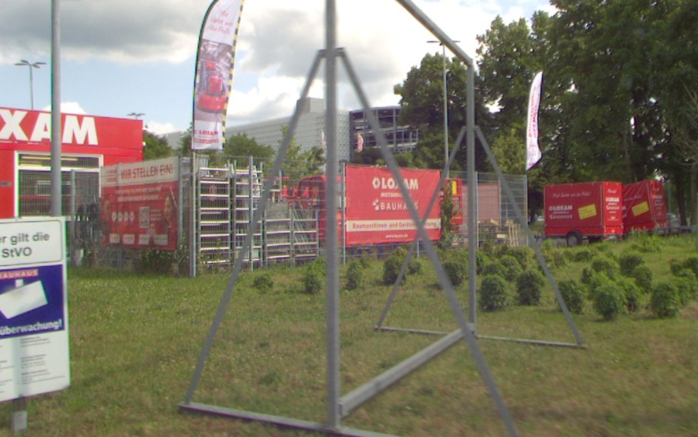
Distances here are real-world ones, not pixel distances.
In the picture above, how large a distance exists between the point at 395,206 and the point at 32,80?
43.2m

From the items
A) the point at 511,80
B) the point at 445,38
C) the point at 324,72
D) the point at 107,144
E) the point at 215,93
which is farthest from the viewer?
the point at 511,80

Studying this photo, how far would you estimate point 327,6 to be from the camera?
4195 mm

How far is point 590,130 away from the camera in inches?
2465

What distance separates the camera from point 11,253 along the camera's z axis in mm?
4497

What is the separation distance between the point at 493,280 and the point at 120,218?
29.3ft

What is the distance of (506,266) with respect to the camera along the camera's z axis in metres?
12.6

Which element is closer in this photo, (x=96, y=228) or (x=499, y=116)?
(x=96, y=228)

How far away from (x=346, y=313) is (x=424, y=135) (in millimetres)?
64287

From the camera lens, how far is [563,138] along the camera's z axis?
242ft

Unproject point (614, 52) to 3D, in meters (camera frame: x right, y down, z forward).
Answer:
(19.90, -11.96, 51.20)

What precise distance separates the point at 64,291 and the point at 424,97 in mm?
68696

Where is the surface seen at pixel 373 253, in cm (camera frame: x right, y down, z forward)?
(60, 79, 1651)

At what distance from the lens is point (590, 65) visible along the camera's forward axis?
53166mm

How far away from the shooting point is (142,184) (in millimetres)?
14416

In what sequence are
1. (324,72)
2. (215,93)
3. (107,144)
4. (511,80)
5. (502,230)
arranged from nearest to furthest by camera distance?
(324,72) → (215,93) → (107,144) → (502,230) → (511,80)

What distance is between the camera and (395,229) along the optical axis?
1685 cm

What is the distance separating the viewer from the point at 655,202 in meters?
27.5

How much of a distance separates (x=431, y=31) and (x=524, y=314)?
4.42 metres

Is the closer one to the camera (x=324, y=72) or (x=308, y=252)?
(x=324, y=72)

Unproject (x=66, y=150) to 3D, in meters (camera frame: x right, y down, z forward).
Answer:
(-6.86, -1.61, 17.06)

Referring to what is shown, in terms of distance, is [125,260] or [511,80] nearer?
[125,260]

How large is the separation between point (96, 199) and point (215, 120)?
14.9ft
